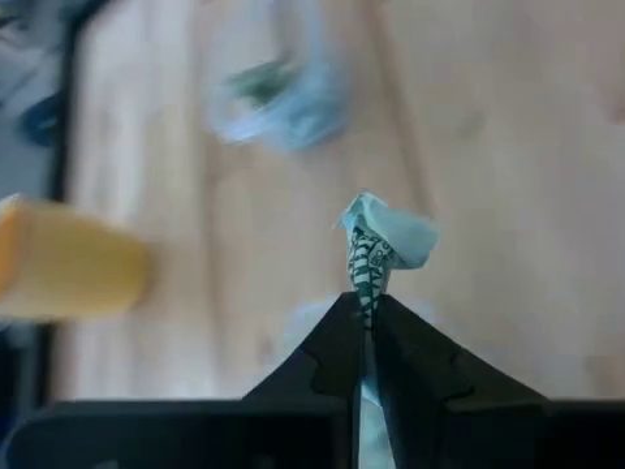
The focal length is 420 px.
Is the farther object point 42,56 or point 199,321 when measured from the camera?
point 42,56

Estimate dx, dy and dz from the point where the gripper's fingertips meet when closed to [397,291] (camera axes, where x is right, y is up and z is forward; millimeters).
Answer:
(31, -10, 114)

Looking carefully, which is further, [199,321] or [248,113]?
[199,321]

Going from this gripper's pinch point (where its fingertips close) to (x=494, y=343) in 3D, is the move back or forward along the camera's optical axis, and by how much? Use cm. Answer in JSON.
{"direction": "forward", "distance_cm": 7.9}

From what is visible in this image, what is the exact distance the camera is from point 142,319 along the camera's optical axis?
35.2cm

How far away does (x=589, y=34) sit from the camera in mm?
194

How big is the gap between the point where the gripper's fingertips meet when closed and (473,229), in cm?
11.9

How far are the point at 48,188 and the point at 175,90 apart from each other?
20.9 centimetres

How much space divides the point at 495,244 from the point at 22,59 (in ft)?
14.484

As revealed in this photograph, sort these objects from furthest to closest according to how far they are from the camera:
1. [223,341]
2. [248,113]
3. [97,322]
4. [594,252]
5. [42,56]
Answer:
[42,56] > [97,322] > [223,341] > [248,113] > [594,252]

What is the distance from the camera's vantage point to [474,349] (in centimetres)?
19.3

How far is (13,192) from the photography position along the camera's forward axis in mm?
3007

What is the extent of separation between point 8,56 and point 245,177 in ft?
14.240

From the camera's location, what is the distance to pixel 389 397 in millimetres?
83

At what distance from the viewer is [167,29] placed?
1.432 ft

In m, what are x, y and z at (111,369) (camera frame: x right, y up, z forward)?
(-0.171, -0.115, 0.363)

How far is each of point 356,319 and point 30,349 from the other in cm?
45.6

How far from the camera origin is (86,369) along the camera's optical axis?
38.5 cm

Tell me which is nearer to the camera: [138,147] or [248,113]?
[248,113]

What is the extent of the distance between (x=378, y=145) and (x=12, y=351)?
9.002 feet

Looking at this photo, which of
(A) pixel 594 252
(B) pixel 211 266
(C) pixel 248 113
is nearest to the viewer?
(A) pixel 594 252

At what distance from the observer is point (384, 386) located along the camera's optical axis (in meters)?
0.088

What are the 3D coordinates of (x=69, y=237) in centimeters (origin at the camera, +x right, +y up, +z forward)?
(-17.2, -0.2, 30.3)

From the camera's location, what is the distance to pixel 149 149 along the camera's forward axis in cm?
40.6

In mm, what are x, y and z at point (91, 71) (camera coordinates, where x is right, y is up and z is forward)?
(-269, 200, 524)

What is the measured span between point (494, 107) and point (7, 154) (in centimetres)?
393.1

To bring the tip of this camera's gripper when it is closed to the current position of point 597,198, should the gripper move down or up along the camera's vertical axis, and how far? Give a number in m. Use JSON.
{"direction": "up", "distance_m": 0.036}
